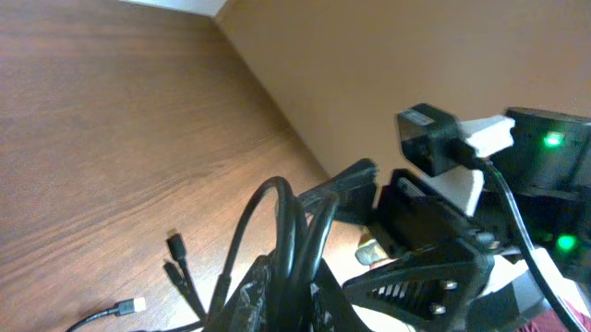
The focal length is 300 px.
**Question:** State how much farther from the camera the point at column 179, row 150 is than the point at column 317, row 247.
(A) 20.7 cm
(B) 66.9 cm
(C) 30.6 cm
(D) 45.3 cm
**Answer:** D

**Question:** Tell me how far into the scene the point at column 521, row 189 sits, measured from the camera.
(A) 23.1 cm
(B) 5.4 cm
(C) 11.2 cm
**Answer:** A

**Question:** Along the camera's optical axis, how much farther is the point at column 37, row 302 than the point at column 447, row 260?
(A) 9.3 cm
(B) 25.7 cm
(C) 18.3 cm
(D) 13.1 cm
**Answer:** D

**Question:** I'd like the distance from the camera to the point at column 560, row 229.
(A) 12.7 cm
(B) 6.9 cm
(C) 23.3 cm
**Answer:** C

